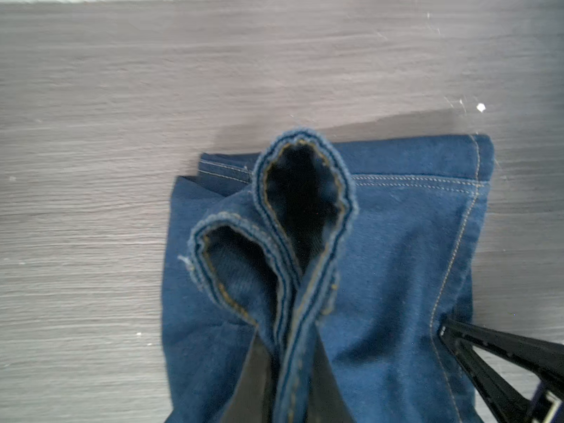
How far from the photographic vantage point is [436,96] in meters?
0.221

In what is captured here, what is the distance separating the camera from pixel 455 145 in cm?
19.6

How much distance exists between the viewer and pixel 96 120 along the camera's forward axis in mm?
218

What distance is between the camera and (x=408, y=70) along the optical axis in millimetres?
222

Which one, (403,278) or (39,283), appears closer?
(403,278)

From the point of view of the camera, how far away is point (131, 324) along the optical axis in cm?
21.2

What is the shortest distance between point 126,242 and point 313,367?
0.683 ft

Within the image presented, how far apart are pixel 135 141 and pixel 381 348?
270mm

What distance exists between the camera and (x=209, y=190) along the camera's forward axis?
0.209 metres

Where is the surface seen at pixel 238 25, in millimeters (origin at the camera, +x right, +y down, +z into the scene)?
(-42, -168, 222)

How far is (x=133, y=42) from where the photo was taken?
0.221 meters

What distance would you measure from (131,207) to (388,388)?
259mm

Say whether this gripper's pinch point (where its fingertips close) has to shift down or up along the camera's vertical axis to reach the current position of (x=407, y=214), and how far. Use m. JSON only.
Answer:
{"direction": "up", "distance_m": 0.045}

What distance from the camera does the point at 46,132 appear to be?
21.7 cm

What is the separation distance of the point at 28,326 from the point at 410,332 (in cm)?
32.7

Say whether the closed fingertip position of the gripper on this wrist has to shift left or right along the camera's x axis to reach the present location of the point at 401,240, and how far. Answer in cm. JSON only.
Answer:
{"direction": "right", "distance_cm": 9.7}

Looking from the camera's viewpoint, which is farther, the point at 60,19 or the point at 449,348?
the point at 60,19

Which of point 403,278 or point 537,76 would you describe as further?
point 537,76

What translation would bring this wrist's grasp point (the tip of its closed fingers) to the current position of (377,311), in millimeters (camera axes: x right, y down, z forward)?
(77, 27, 96)

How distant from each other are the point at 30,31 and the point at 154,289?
26.0cm

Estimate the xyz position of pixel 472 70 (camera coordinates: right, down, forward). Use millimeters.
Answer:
(182, -126, 223)

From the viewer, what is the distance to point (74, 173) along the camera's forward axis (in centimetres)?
21.6

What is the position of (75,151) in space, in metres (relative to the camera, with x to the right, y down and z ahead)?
(-0.191, -0.052, 0.217)

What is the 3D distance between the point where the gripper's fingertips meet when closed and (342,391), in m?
0.133

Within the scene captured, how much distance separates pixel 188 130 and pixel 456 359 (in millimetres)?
284
